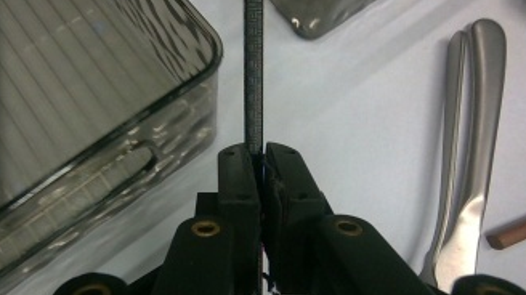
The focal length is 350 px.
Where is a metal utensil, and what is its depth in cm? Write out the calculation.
Position in the image: (469, 135)
Edges: (442, 152), (492, 158)
Size in the image = √((492 - 442)² + (158 - 152)²) = 50 px
Real size ≈ 2.4 cm
Depth = focal length · real size / size in the image = 350 · 2.4 / 50 = 16.8 cm
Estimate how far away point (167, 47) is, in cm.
15.7
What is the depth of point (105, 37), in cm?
19.2
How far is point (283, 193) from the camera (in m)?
0.082
